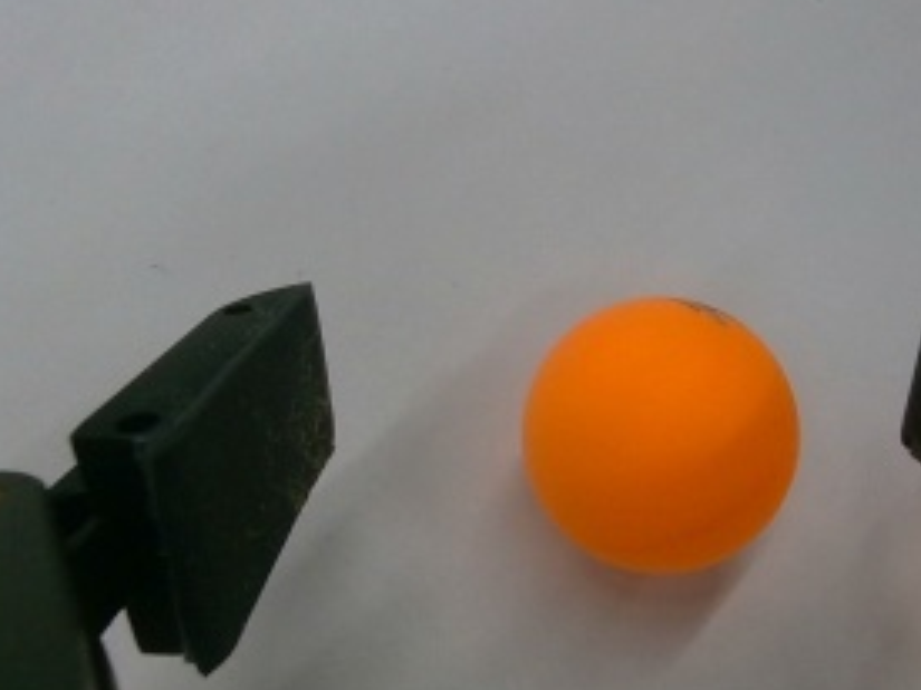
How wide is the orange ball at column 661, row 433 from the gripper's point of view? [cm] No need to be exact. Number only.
4
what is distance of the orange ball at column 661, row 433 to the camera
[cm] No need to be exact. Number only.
9
